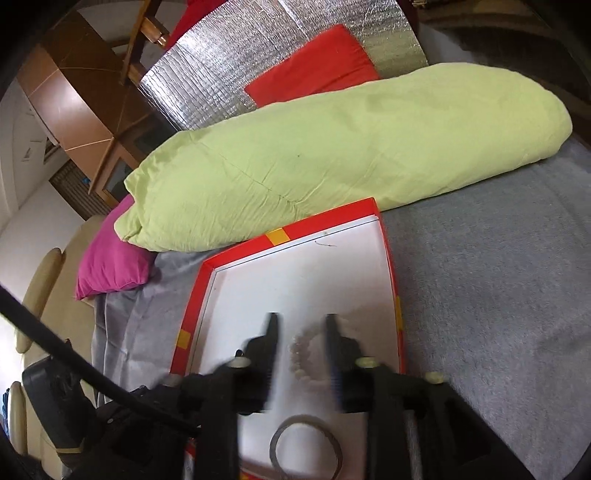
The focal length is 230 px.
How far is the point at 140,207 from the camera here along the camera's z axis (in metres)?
0.357

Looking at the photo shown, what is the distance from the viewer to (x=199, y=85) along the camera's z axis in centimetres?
60.4

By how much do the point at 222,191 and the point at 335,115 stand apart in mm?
168

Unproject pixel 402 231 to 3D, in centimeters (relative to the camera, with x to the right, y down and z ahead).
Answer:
(10.4, -2.9, 21.2)

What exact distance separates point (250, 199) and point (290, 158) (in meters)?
0.075

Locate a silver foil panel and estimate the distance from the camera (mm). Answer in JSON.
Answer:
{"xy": [222, 81], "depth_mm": 602}

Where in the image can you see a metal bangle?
(307, 447)

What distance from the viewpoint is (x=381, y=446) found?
0.042 meters

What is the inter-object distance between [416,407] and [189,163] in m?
0.370

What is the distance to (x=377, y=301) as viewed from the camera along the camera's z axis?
0.588 ft

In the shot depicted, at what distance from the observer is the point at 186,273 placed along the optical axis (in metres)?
0.447

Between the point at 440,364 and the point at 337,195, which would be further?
the point at 337,195

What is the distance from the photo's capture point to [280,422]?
0.514ft

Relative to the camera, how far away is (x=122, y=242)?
1.513 feet

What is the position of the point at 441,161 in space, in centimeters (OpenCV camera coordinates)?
(13.9, -9.7, 17.6)

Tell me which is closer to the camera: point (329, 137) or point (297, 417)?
point (297, 417)

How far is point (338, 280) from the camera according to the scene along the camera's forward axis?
0.214 meters

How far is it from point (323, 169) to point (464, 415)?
0.776ft
